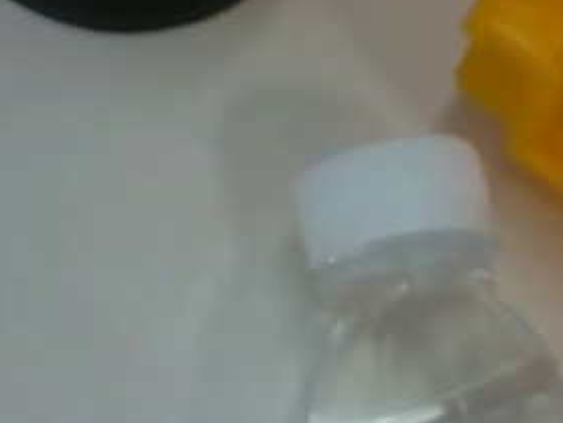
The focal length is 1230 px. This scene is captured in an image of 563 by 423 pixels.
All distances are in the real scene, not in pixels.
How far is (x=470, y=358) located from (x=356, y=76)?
0.07 metres

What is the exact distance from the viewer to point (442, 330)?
20.0 centimetres

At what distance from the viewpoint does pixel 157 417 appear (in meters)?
0.22

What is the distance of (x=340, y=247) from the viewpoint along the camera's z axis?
7.94 inches

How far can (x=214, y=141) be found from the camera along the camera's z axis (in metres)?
0.24

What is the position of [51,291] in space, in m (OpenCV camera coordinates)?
(-0.043, 0.015, 0.228)

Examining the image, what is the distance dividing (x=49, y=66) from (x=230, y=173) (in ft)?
0.14

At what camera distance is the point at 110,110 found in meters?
0.24

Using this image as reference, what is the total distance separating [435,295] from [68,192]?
0.249 feet

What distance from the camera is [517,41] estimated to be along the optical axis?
7.44 inches

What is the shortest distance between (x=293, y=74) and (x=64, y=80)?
4.5 centimetres

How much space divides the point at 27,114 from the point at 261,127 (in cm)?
4.5

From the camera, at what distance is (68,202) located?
0.767 ft

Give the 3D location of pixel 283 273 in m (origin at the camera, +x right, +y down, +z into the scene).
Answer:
(0.000, 0.012, 0.233)

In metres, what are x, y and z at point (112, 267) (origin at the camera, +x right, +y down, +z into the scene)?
(-0.032, 0.010, 0.230)

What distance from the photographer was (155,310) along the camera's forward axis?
22.9 cm

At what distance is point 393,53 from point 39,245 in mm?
79

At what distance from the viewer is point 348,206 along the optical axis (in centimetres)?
20.1
